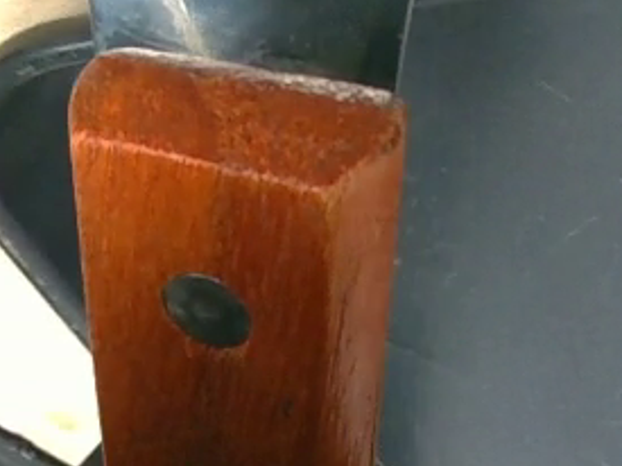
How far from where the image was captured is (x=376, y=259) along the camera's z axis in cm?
7.6

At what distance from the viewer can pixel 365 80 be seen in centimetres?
7.6

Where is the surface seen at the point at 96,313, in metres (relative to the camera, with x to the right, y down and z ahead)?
(-0.018, 0.007, 0.080)

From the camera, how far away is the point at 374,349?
81 mm

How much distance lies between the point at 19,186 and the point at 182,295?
108 mm

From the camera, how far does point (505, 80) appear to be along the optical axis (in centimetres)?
16.8

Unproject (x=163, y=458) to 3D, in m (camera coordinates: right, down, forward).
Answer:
(-0.013, 0.020, 0.086)

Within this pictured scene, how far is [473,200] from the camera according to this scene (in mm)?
191

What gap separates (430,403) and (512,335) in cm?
3.7

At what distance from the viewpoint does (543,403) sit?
0.783 feet

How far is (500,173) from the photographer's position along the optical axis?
0.185 metres

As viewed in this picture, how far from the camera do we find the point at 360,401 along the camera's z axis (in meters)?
0.082

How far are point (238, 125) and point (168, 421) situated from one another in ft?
0.091

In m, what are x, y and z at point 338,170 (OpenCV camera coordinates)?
(0.002, -0.004, 0.069)

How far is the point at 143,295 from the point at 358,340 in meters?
0.017

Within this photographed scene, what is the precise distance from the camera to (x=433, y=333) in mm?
226
